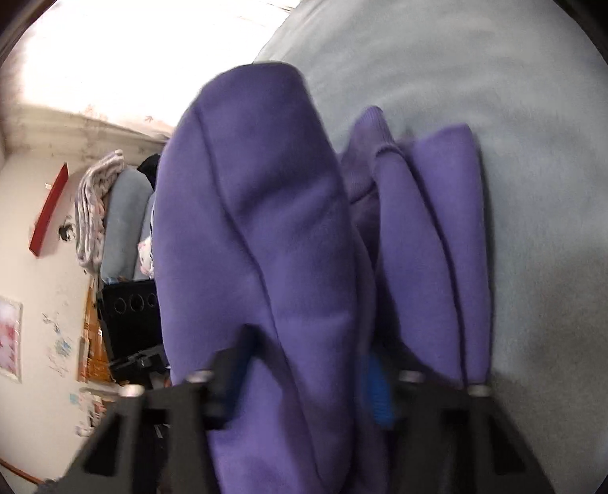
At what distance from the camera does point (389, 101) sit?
0.159m

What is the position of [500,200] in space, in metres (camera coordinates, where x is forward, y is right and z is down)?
(0.084, 0.089, -0.023)

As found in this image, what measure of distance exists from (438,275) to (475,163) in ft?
0.188

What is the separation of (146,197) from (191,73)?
0.703 m

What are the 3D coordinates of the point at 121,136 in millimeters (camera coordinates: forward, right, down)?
(1119, -1161, -740)

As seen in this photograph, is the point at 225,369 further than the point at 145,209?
No

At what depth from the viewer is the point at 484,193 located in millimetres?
92

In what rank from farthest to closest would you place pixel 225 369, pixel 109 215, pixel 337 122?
pixel 109 215, pixel 337 122, pixel 225 369

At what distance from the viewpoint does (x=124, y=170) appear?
99.0cm

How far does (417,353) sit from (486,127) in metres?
0.121

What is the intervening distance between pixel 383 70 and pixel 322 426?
0.262 m

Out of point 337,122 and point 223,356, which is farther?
point 337,122

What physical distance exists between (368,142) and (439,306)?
0.364 feet

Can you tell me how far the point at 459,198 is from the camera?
3.80 inches

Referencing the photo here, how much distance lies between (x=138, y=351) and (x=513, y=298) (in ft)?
1.149

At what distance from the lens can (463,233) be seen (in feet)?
0.307

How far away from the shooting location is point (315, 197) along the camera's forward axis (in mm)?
100

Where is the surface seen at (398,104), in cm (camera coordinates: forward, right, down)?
(15.1, 7.0, -10.9)

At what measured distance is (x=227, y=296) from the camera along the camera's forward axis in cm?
11.9

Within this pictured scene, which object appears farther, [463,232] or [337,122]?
[337,122]

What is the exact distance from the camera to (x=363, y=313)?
0.103 metres

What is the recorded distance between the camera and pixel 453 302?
89 mm

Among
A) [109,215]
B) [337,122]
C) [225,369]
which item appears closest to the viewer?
[225,369]
